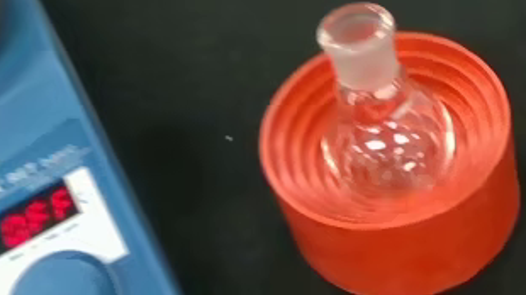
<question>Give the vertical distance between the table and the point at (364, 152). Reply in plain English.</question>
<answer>It's 4.7 cm up.</answer>
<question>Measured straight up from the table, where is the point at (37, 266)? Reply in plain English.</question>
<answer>It's 4.6 cm up.</answer>
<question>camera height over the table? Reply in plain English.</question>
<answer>It's 36.0 cm up.</answer>
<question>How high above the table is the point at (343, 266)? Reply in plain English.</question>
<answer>Its height is 2.1 cm.</answer>
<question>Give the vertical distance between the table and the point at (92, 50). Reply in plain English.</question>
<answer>Its height is 0.0 cm.</answer>
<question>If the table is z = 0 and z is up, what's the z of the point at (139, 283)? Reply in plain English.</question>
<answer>It's 3.3 cm up.</answer>
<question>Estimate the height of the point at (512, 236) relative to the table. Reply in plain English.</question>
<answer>It's 0.0 cm up.</answer>
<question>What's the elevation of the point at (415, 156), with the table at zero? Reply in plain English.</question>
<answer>Its height is 4.2 cm.</answer>
